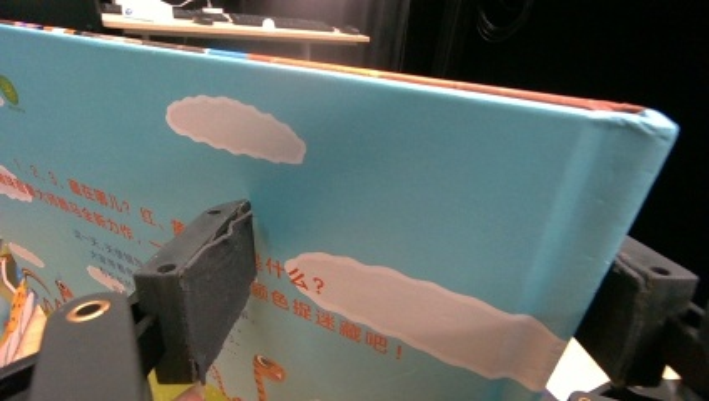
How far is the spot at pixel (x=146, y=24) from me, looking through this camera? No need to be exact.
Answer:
about 1.2 m
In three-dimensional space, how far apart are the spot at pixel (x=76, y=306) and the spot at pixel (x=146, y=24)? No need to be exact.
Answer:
about 1.4 m
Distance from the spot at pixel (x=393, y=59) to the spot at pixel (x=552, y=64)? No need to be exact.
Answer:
about 1.2 m
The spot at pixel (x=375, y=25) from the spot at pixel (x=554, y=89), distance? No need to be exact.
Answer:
about 1.4 m
